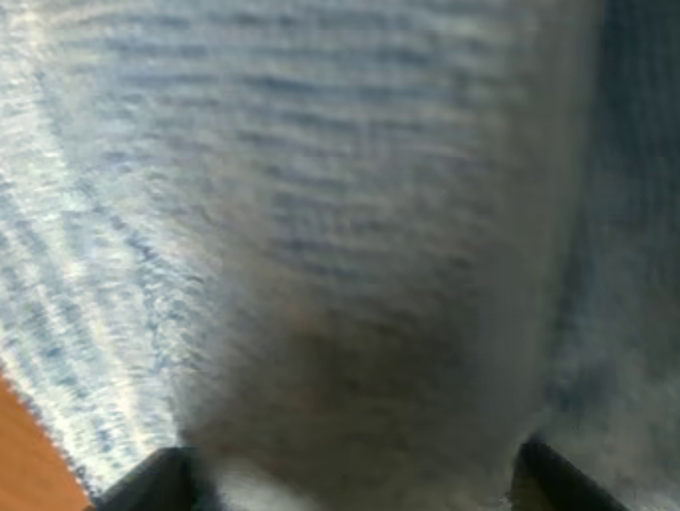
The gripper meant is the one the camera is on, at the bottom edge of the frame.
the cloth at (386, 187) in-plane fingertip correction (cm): 0.6 right, 4.4 up
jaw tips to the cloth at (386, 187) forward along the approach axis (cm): 1.0
